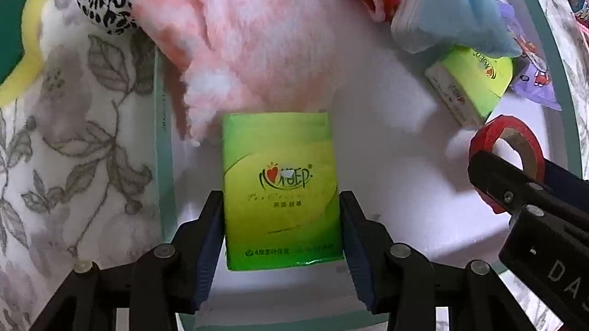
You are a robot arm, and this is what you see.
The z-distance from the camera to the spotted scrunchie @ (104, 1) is 113 mm.
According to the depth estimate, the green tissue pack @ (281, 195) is 102 mm from the camera.
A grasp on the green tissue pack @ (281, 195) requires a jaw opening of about 44 mm.
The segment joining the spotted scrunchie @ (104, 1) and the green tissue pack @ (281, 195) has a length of 128 mm.
